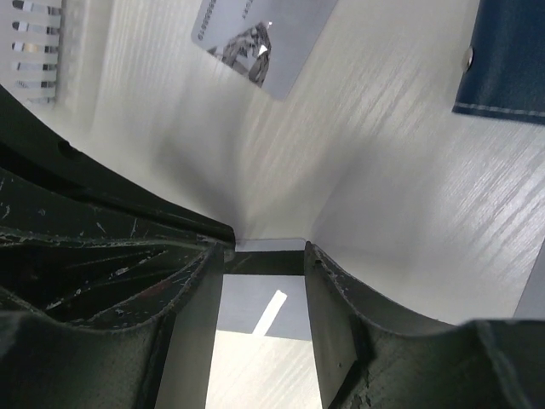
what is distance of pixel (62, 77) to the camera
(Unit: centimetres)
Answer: 18.9 centimetres.
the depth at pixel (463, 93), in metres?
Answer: 0.098 metres.
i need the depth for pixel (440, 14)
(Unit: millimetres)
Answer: 106 millimetres.
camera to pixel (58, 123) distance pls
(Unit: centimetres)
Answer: 20.3 centimetres.
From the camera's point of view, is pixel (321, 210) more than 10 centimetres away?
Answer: Yes.
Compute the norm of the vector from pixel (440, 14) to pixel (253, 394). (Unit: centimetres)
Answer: 20.4 centimetres.
